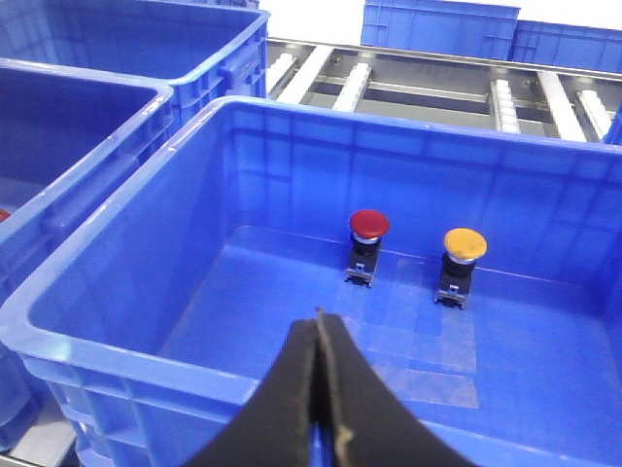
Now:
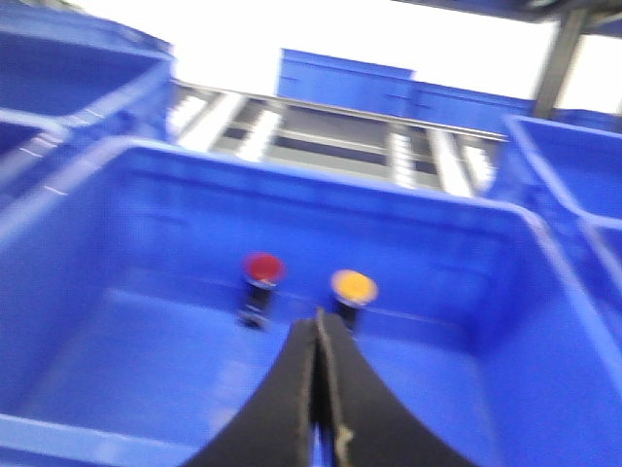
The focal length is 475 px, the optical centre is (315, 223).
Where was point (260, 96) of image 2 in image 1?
[349, 47]
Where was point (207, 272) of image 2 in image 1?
[309, 229]
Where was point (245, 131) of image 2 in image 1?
[336, 85]
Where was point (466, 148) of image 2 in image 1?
[579, 91]
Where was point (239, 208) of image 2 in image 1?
[342, 163]
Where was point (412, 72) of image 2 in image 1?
[515, 9]
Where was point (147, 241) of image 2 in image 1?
[251, 198]
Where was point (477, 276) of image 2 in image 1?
[606, 232]
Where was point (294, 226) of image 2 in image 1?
[400, 180]
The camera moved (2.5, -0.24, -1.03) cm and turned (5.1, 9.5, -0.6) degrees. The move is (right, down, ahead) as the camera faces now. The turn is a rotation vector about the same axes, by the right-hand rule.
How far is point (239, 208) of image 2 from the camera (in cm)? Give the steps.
In image 1: (342, 163)
Lens distortion: small
With the camera's turn undone = (342, 163) rotated by (-5.1, -9.5, 0.6) degrees = (263, 205)
Parallax in x = 263 - 239 = 24 px
Pixels from centre = 263 - 315 = -52 px
Depth = (focal length * move right - pixels from centre * move ahead) / parallax = (475 * 2.5 - (-52) * (-1.03)) / 24 = (1187.5 - 53.56) / 24 = 1133.94 / 24 = 47.2 cm
